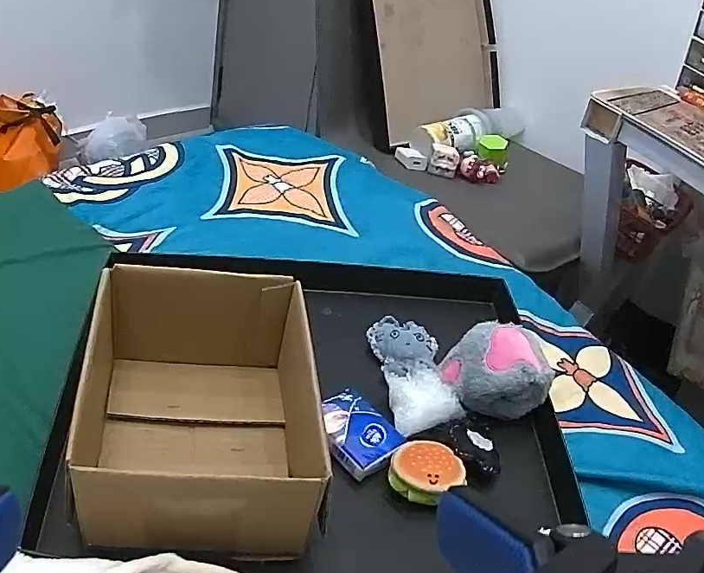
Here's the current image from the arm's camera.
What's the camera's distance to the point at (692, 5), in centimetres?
Somewhere near 87.2 cm.
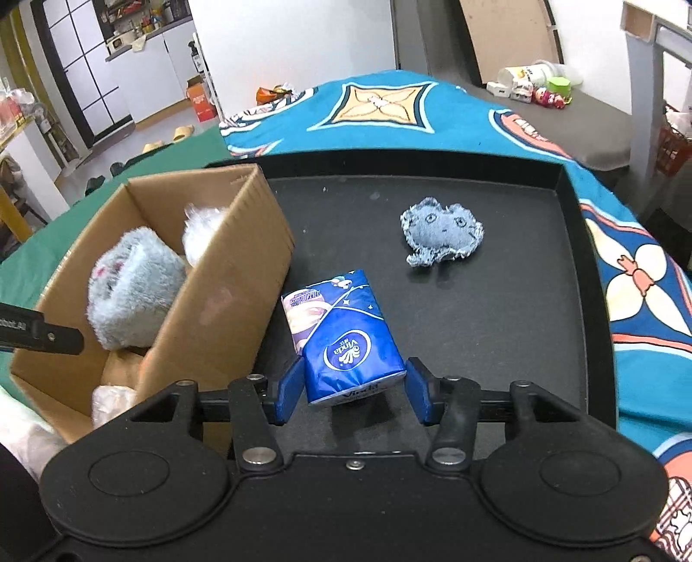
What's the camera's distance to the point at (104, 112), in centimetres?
Somewhere near 196.2 cm.
